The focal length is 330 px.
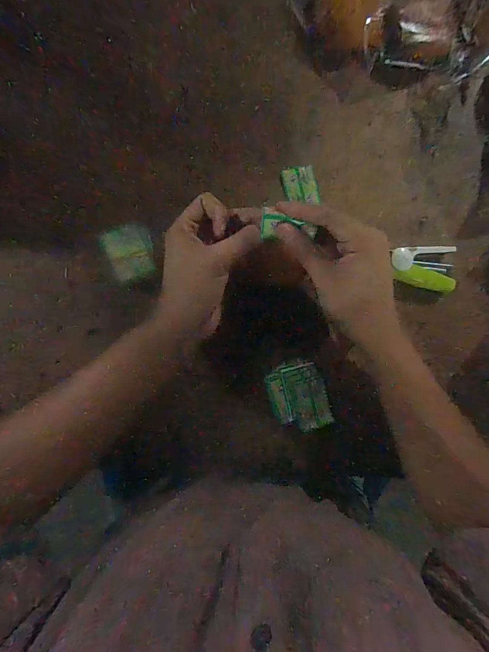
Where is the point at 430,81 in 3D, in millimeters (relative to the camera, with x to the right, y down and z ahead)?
(213, -281, 378)

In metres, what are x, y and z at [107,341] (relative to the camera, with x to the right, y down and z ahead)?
(-0.127, 0.014, 0.304)

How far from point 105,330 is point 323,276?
0.678 ft

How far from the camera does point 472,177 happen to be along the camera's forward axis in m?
0.39

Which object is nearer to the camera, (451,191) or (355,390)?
(355,390)

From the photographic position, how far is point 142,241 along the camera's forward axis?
327mm

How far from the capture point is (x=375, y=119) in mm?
378

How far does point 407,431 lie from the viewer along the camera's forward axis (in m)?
0.33

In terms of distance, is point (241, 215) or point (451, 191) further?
point (451, 191)

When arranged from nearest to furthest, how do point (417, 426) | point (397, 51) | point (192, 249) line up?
1. point (192, 249)
2. point (417, 426)
3. point (397, 51)

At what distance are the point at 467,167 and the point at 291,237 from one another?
27.0cm

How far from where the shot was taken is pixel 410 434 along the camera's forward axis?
331 mm

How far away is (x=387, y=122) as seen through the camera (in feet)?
1.24

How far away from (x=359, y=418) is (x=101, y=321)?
0.909ft

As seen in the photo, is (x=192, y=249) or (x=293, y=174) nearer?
(x=192, y=249)

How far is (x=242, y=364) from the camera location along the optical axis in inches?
13.93

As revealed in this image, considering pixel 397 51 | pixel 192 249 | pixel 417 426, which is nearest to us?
pixel 192 249

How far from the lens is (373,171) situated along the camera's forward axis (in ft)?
1.25

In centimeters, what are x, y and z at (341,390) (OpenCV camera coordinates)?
(10.5, 6.9, 35.4)

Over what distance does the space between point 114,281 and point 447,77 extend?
17.14 inches

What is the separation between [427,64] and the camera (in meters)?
0.37

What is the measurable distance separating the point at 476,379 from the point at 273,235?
317 mm

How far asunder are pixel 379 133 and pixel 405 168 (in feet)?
0.16
